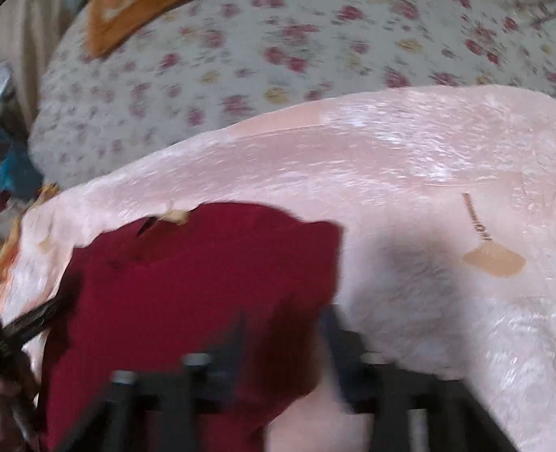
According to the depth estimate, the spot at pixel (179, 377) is 0.064 metres from the camera.
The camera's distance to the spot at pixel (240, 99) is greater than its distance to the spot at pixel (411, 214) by 0.071 metres.
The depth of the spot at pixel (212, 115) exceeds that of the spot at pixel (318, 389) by 0.169 metres.
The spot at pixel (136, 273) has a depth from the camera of 0.242 metres.
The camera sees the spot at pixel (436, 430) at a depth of 0.041 metres.
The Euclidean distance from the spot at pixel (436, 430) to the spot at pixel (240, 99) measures 0.342 metres.
